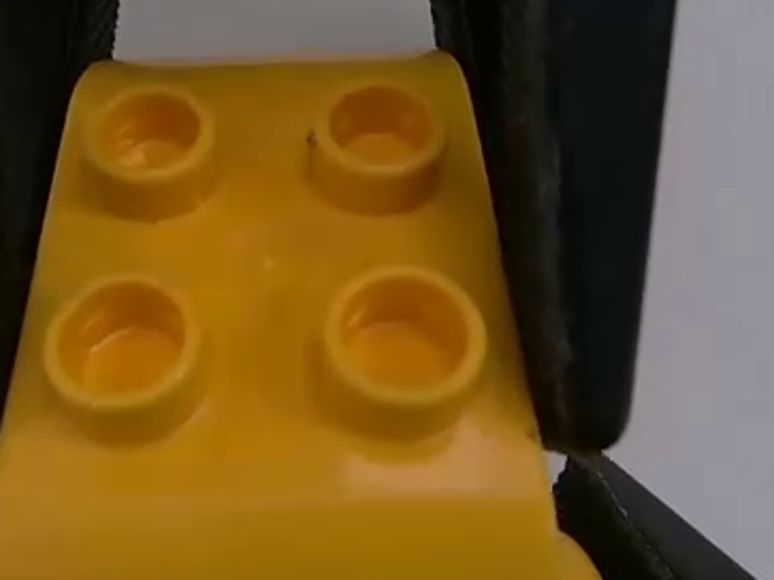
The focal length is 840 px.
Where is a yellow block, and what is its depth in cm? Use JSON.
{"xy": [271, 485], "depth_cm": 5.0}
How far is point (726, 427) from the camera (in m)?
0.108
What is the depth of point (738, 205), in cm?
13.1
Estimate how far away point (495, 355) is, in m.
0.056
